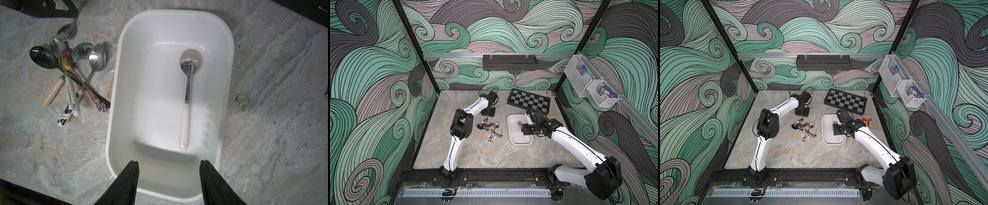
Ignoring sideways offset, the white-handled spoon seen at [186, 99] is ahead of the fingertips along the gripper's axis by 0.130 m.
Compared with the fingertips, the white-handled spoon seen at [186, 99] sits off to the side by 0.036 m right.
